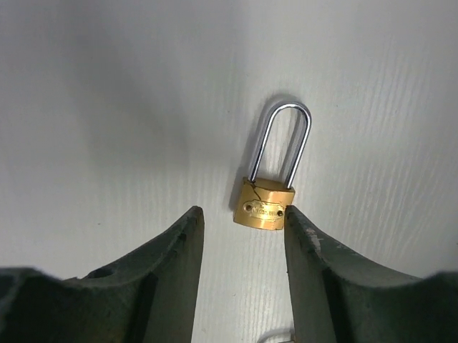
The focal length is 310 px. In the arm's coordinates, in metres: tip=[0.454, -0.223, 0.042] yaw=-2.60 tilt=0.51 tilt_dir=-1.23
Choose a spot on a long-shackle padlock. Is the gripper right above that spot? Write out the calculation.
Long-shackle padlock: at (265, 206)
Going straight down, the gripper lands at: (239, 189)
Offset right in the picture ≈ 0.014 m
Offset up in the picture ≈ -0.008 m
Picture right, in the arm's axes = (cos(yaw), sin(yaw)) = (cos(-2.60), sin(-2.60)) = (-0.857, -0.516)
Picture up, in the arm's axes = (-sin(yaw), cos(yaw)) = (0.516, -0.857)
Move = offset right × picture right + offset up × picture up = 0.014 × (-0.857, -0.516) + (-0.008) × (0.516, -0.857) = (-0.016, 0.000) m
Target = tip + move = (0.454, -0.223) + (-0.016, 0.000) = (0.438, -0.223) m
Length of the move = √((-0.016)² + 0.000²) = 0.016 m
Lined up (within 0.02 m)? 0.016 < 0.02, so yes
